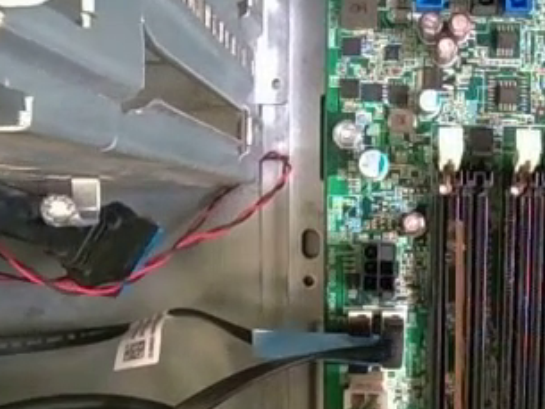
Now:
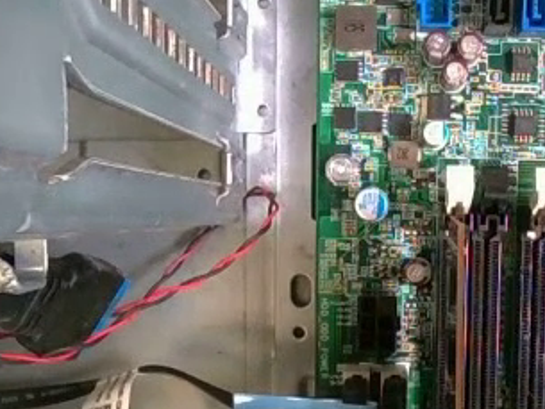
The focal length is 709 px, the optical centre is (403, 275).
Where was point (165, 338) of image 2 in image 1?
[190, 285]
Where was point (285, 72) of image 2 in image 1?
[296, 49]
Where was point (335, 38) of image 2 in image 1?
[341, 18]
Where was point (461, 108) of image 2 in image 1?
[452, 79]
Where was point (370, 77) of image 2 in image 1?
[372, 53]
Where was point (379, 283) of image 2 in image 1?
[381, 235]
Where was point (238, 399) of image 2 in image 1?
[256, 333]
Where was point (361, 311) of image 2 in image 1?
[365, 259]
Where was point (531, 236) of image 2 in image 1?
[514, 192]
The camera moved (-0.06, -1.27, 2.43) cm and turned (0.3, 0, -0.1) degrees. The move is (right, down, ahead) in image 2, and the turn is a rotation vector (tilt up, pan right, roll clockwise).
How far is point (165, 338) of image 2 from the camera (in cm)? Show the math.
In image 1: (190, 285)
Lens distortion: small
With the camera's turn undone = (190, 285) rotated by (-0.3, 0, 0.1) degrees = (190, 288)
Parallax in y = 288 - 338 = -50 px
Pixels from centre = 288 - 275 = 13 px
Depth = (focal length * move down - pixels from centre * move ahead) / parallax = (709 * (-1.27) - 13 * 2.43) / (-50) = (-900.43 - 31.59) / (-50) = -932.02 / (-50) = 18.6 cm
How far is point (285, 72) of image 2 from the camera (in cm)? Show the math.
In image 1: (296, 49)
Lens distortion: small
With the camera's turn undone = (296, 49) rotated by (-0.3, 0, 0.1) degrees = (297, 53)
Parallax in y = 53 - 72 = -19 px
Pixels from centre = 53 - 275 = -222 px
Depth = (focal length * move down - pixels from centre * move ahead) / parallax = (709 * (-1.27) - (-222) * 2.43) / (-19) = (-900.43 - (-539.46)) / (-19) = -360.97 / (-19) = 19.0 cm
